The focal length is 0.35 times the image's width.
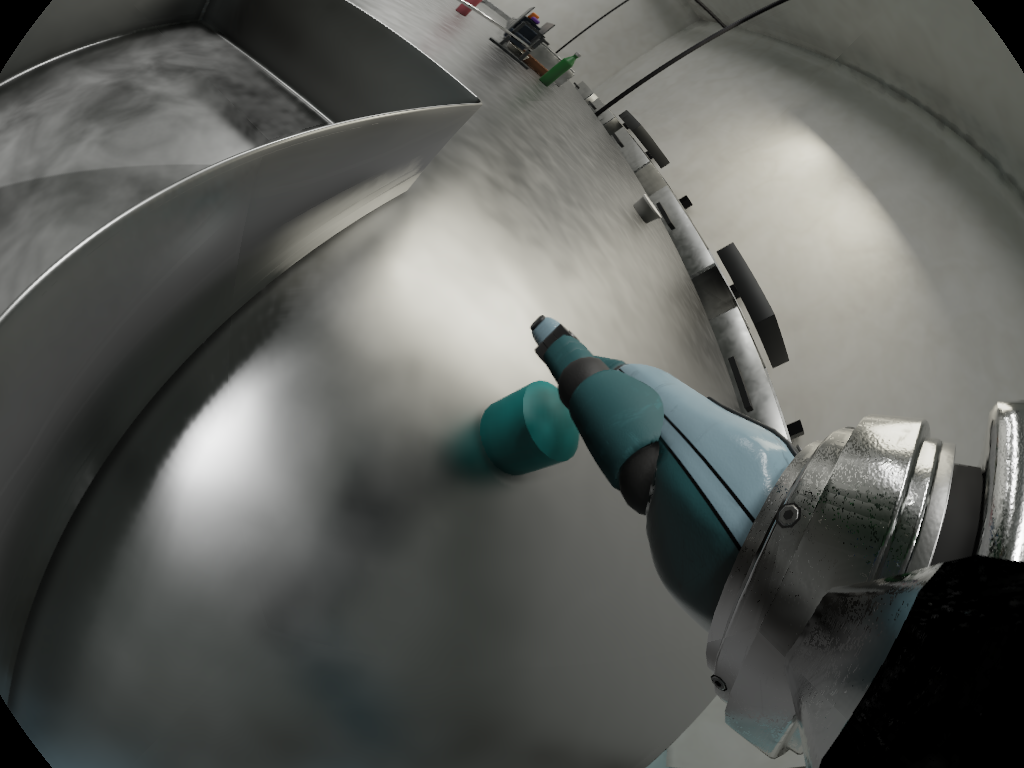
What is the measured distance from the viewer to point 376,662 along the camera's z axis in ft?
0.393

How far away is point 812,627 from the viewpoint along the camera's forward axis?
0.86 inches

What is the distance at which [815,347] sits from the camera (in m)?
1.873

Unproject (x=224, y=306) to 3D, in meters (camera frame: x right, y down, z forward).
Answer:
(-0.122, -0.033, 0.117)

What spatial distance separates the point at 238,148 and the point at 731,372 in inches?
68.67

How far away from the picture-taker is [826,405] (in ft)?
5.627

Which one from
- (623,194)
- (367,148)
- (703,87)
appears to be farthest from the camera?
(703,87)

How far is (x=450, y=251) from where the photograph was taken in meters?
0.273

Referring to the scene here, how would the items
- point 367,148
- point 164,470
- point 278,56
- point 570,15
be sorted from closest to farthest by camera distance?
point 164,470, point 367,148, point 278,56, point 570,15

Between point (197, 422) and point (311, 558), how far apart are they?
0.247ft

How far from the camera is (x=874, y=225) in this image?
1.579 meters

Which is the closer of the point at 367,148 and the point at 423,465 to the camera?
the point at 367,148

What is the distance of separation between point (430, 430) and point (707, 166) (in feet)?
14.342

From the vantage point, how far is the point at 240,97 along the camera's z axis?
159 millimetres

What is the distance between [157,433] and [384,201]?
21.0cm

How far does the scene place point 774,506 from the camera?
0.043 meters

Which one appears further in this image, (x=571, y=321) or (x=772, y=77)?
(x=772, y=77)

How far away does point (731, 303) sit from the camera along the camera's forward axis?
1915 mm

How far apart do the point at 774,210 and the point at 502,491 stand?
3555 mm

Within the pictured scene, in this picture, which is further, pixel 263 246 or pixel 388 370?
pixel 388 370

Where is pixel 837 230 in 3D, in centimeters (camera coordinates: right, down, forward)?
(258.7, -122.0, 185.1)

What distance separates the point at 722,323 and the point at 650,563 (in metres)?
1.597

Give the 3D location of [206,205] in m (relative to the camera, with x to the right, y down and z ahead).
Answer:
(-0.080, -0.047, 0.062)
